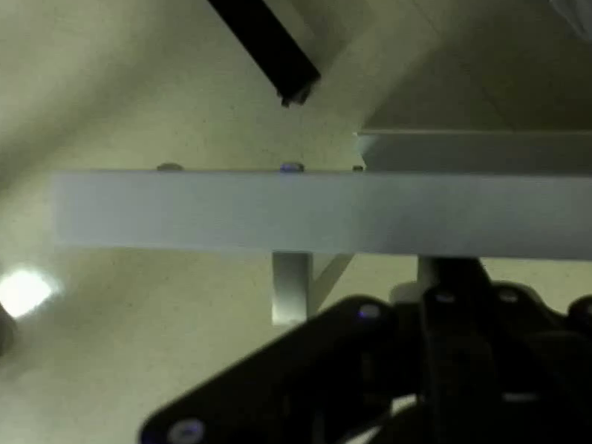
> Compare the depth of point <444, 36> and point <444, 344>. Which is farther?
point <444, 36>
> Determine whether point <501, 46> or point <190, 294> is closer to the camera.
point <501, 46>
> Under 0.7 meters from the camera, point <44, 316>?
no
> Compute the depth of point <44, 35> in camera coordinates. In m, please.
1.051 meters
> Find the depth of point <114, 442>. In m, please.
1.138 meters
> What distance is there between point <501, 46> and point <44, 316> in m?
1.006 meters
